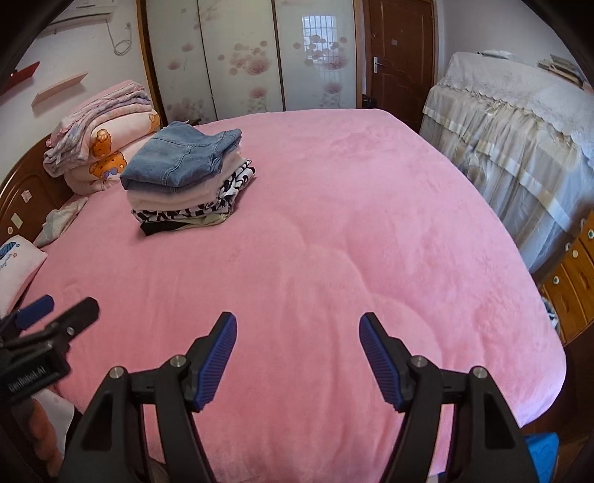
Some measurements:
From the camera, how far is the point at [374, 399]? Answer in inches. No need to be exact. About 9 inches from the camera.
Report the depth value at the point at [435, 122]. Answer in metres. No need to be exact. It's roughly 1.28 metres from the lens.
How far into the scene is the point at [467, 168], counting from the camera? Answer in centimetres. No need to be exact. 98 centimetres, roughly.
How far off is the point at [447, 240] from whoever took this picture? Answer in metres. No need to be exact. Somewhere near 0.41 metres.
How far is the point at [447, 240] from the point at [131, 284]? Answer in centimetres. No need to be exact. Roughly 68 centimetres.
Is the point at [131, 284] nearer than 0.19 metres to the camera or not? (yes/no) no
